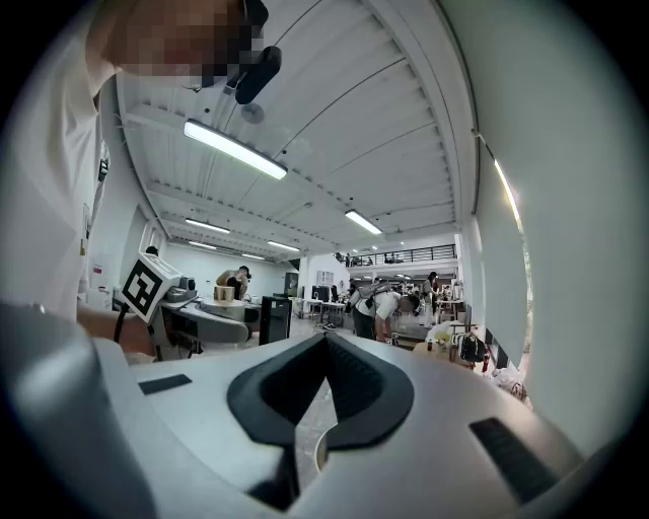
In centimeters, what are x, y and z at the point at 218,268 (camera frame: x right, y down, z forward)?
(-381.5, 34.5, 474.8)

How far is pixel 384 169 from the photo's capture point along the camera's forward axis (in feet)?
6.307

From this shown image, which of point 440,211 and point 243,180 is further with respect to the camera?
point 440,211

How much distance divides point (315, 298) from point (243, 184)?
416.4 cm

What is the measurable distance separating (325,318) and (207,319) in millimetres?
5658

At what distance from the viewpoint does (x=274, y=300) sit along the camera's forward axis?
248.9 cm

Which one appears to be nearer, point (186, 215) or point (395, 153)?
point (395, 153)

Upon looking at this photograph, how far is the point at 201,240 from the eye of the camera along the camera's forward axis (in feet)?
14.449

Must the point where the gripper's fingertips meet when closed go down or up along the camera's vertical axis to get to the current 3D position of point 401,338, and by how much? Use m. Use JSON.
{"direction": "down", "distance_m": 1.892}

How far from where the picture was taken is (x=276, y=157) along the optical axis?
180.5 cm

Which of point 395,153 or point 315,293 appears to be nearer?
point 395,153

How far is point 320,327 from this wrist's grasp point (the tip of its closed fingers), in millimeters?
4915

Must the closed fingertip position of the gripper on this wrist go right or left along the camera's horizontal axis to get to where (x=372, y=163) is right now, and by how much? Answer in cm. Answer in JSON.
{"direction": "right", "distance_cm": 62.4}

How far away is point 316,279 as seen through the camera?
17.454 ft

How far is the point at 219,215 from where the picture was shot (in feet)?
11.517

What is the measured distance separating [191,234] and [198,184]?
3052mm

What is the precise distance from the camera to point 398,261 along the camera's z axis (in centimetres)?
586.9

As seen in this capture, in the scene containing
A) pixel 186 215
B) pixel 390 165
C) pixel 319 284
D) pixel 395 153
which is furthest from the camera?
pixel 319 284

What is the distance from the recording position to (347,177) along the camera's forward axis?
7.171ft

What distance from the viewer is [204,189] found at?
2.400 m

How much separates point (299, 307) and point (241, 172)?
467.4cm

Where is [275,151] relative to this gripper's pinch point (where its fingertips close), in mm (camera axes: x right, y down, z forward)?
(-663, -1438, 1595)

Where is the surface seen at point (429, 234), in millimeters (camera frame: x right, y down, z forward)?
(2605, -603, 3469)

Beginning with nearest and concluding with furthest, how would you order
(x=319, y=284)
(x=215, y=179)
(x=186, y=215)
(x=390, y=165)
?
(x=390, y=165) < (x=215, y=179) < (x=186, y=215) < (x=319, y=284)

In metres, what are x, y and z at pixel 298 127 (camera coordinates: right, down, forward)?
(-0.309, -1.431, 1.361)

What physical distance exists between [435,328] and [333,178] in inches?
143.47

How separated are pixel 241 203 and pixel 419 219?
4.027 metres
